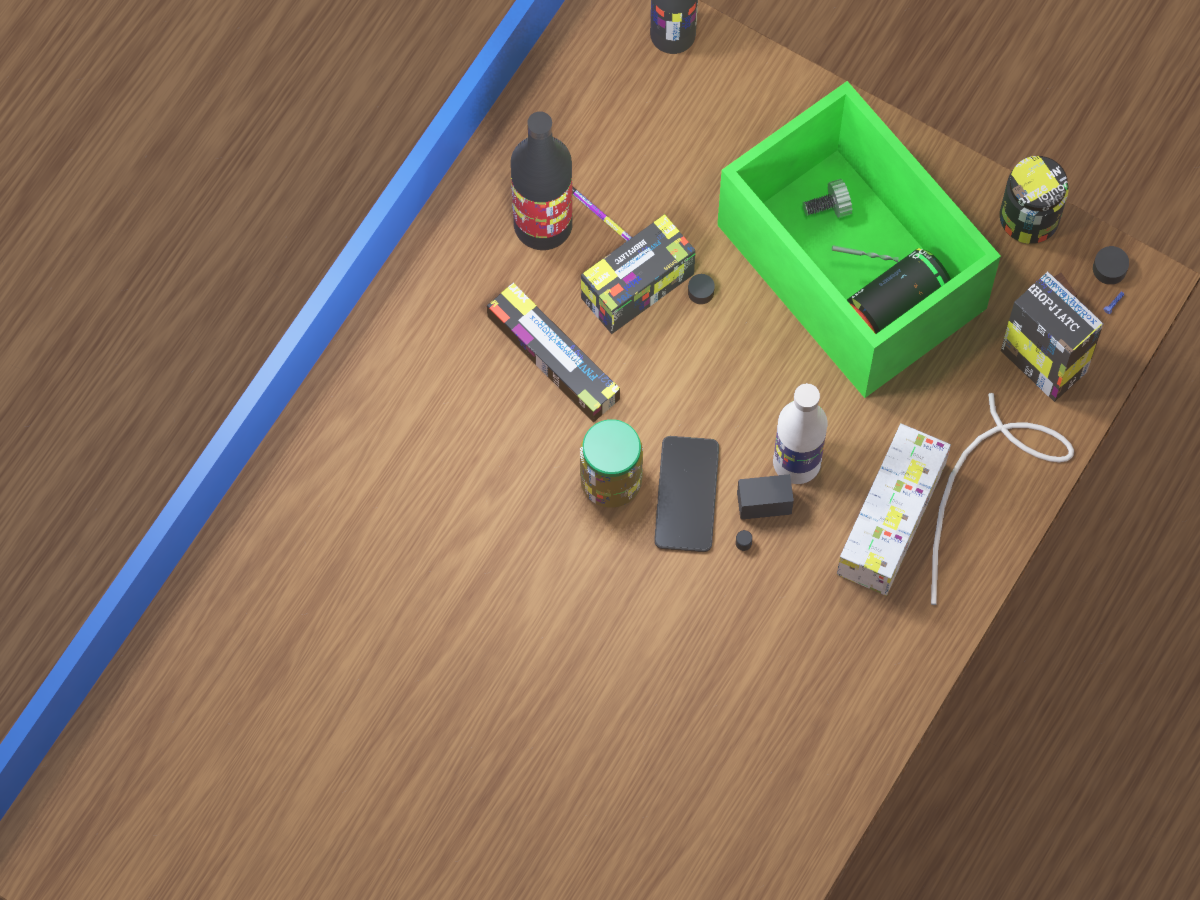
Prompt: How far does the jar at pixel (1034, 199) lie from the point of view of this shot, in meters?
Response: 4.61

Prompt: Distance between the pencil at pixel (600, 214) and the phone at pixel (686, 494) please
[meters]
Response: 0.40

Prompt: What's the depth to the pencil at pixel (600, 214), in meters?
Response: 4.71

